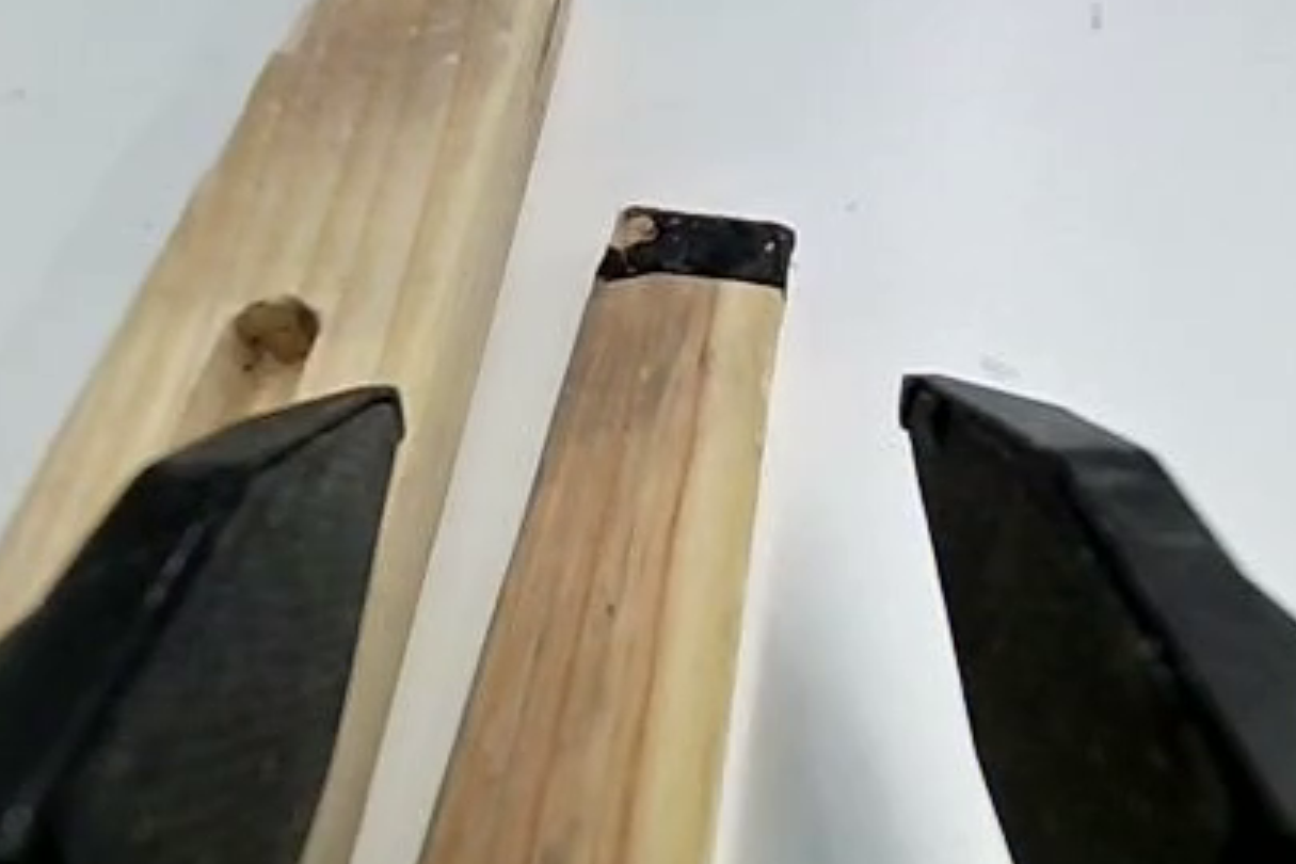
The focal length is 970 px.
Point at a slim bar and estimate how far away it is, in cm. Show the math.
Pixel: (635, 667)
Endpoints: (499, 593), (739, 629)
Size in pixels = √((739 − 499)² + (629 − 593)²) = 243 px
Physical size ≈ 2.6 cm
Depth = focal length × physical size / size in pixels = 970 × 2.6 / 243 = 10.4 cm
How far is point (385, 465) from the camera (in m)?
0.10
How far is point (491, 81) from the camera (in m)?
0.14
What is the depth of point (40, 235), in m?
0.15
